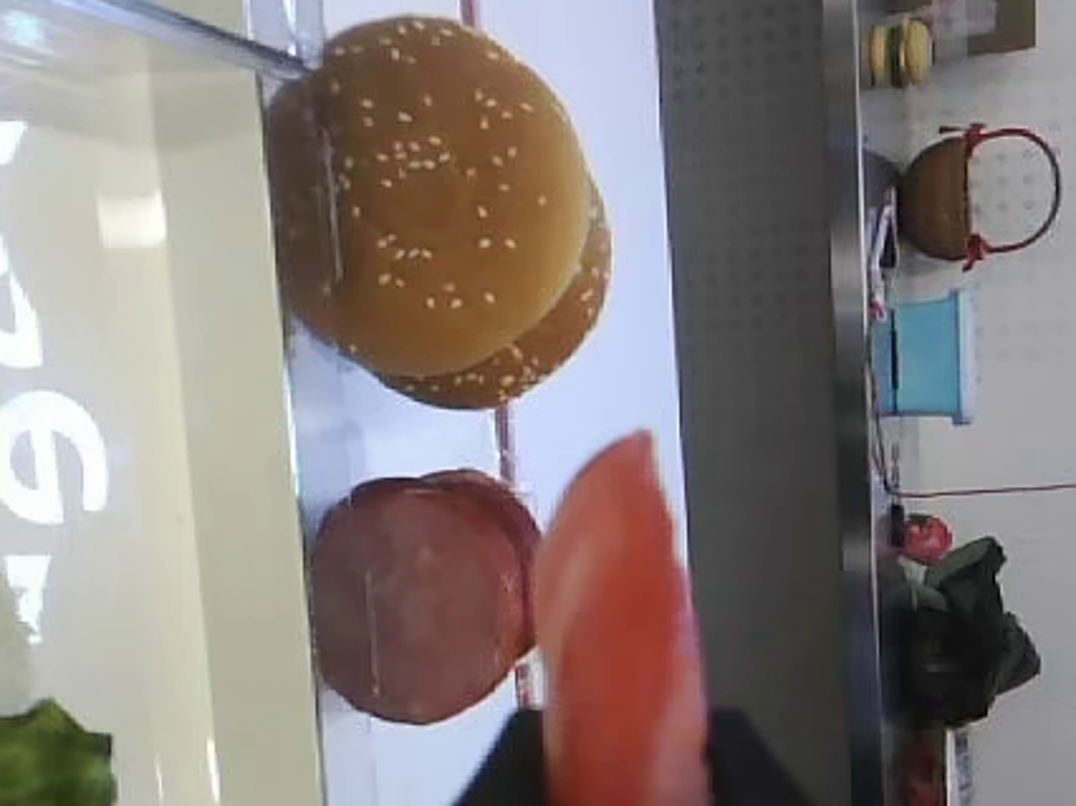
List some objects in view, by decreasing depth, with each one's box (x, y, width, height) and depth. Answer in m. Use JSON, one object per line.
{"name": "black plastic bag", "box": [879, 538, 162, 190], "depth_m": 1.677}
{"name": "blue container", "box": [871, 291, 106, 133], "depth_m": 1.610}
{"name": "red meat slice", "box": [311, 480, 217, 245], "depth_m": 0.320}

